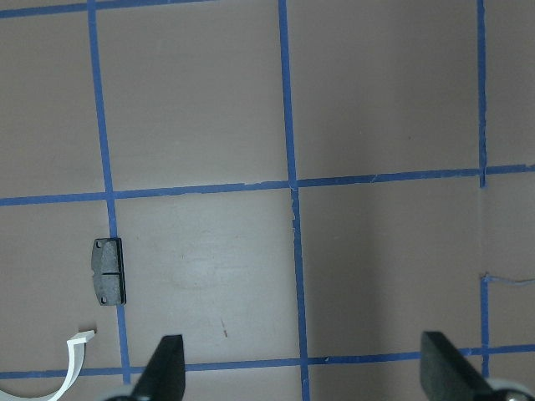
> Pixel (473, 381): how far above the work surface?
15.9 inches
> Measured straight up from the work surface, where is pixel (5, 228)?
0.0 inches
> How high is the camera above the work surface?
20.0 inches
